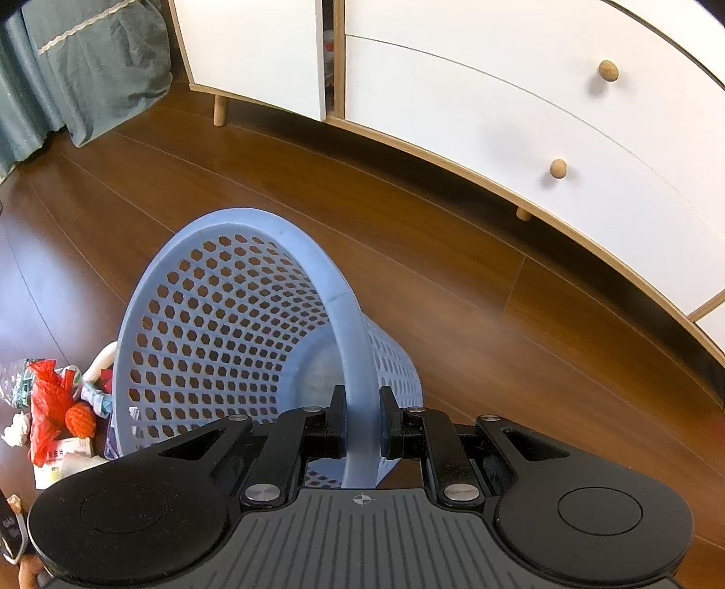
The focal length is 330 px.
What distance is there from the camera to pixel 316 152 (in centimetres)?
59.8

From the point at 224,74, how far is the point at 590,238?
2.187ft

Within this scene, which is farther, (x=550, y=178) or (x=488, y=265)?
(x=488, y=265)

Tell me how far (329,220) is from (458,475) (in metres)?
0.50

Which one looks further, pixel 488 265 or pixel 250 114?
pixel 250 114

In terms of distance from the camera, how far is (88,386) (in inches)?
14.17

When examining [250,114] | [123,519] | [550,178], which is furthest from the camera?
[250,114]

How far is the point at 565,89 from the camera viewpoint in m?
0.25

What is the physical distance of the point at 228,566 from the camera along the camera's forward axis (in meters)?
0.04

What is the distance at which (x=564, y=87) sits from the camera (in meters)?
0.25

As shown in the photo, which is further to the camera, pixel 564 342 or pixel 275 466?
pixel 564 342

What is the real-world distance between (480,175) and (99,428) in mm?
646

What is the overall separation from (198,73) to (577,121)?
2.211ft

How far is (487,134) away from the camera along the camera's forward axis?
1.188 ft

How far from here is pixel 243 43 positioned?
38.3 cm

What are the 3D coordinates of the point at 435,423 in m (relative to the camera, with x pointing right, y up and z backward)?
(0.023, -0.030, -0.090)

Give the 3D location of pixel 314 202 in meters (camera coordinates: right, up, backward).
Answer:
(-0.068, 0.193, -0.539)

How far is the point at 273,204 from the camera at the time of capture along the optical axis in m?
0.54

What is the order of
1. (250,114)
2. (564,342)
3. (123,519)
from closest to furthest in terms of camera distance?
1. (123,519)
2. (564,342)
3. (250,114)

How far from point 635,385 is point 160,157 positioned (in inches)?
41.23

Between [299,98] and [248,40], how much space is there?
141 mm

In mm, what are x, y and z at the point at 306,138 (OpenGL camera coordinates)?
(-101, 369, -617)

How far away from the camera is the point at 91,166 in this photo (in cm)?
61.8
